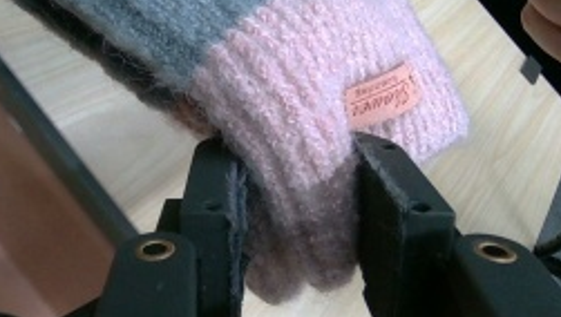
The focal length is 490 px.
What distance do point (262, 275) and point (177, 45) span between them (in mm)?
48

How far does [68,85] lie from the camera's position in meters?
0.24

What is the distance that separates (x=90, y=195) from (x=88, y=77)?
0.449 feet

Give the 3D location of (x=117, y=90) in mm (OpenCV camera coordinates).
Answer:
(-88, -37, 255)

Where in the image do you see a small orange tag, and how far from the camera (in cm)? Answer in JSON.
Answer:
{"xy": [383, 94], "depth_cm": 10.3}

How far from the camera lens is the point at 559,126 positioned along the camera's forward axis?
0.52 m

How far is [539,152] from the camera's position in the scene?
47.4 cm

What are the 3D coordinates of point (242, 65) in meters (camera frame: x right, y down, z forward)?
(-0.007, -0.017, 0.087)

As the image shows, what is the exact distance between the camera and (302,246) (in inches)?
3.65

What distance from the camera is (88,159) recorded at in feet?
0.76

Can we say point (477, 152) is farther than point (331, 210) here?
Yes

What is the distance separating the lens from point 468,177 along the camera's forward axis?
1.287 feet

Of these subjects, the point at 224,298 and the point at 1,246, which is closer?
the point at 224,298

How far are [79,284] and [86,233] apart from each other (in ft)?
0.10

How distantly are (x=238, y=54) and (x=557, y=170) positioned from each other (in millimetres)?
475

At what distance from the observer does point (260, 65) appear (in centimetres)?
8.7

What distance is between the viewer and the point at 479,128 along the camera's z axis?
434 mm
